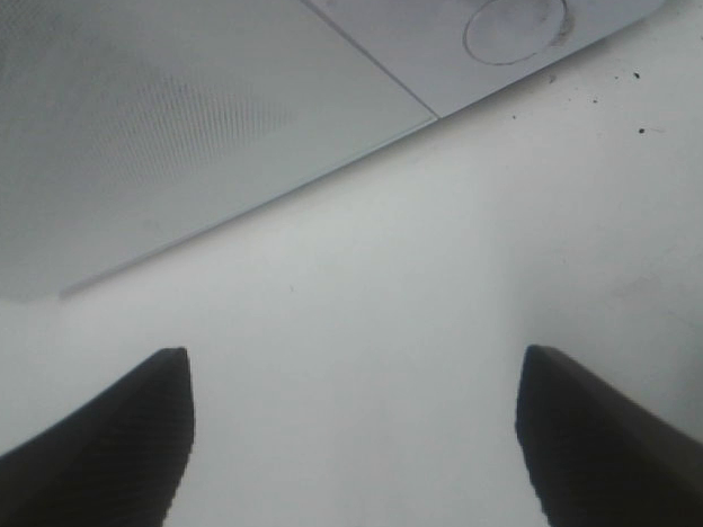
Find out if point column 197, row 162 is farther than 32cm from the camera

No

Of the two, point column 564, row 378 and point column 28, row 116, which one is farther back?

It would be point column 28, row 116.

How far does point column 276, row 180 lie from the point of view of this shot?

I'd say 27.6cm.

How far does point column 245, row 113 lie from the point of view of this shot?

22.5cm or so.

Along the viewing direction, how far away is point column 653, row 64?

The camera is 21.1cm from point column 653, row 64.

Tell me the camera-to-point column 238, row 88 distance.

Around 21.1cm.

